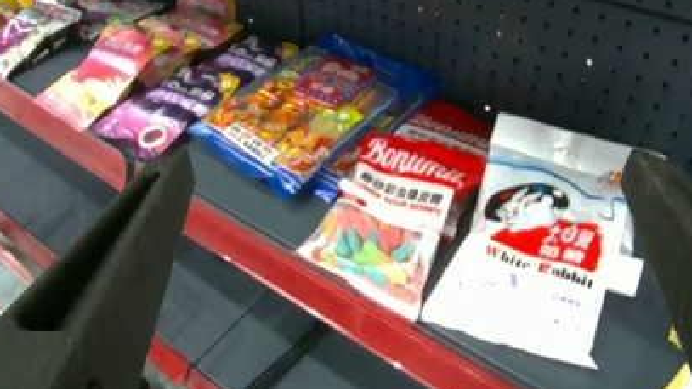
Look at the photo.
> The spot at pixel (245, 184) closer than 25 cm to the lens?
No.
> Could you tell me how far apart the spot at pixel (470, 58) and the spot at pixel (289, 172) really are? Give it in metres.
0.244 m.
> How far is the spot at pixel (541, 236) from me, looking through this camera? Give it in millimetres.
457 mm.
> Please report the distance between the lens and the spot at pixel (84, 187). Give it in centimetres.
118.8 cm.
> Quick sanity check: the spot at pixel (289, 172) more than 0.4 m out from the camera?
Yes.
